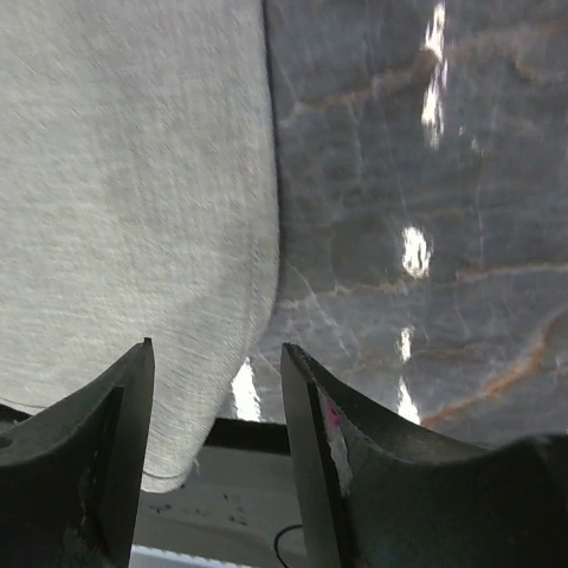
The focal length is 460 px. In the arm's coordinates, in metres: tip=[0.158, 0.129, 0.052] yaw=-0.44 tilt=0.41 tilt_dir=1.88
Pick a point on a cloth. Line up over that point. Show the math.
Cloth: at (63, 194)
Going straight down, the gripper lands at: (246, 282)
Offset right in the image ≈ -0.075 m
Offset up in the image ≈ 0.030 m
Image right, in the arm's axes = (cos(yaw), sin(yaw)) = (cos(-0.44), sin(-0.44)) = (0.905, -0.426)
Image up, in the arm's axes = (-sin(yaw), cos(yaw)) = (0.426, 0.905)
Move = offset right × image right + offset up × image up = -0.075 × (0.905, -0.426) + 0.030 × (0.426, 0.905) = (-0.055, 0.059) m
Target = tip + move = (0.158, 0.129) + (-0.055, 0.059) = (0.103, 0.188) m
Distance to move = √((-0.055)² + 0.059²) = 0.081 m
Lined up before moving (within 0.02 m)? 0.081 ≥ 0.02, so no
